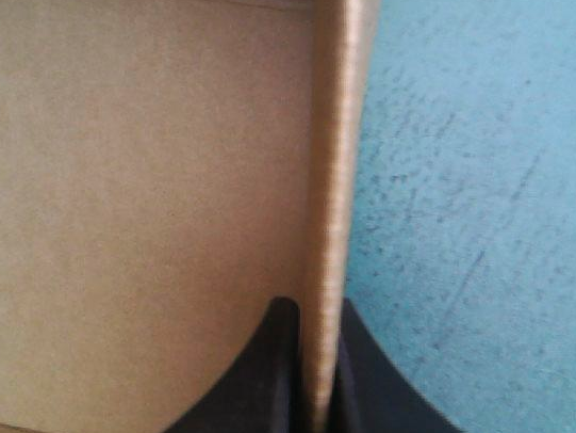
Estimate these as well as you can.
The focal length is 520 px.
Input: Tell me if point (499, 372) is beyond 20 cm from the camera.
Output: yep
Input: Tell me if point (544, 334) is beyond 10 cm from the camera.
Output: yep
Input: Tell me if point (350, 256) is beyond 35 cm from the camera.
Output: nope
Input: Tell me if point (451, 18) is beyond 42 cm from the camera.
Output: nope
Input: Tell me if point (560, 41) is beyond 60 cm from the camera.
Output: nope
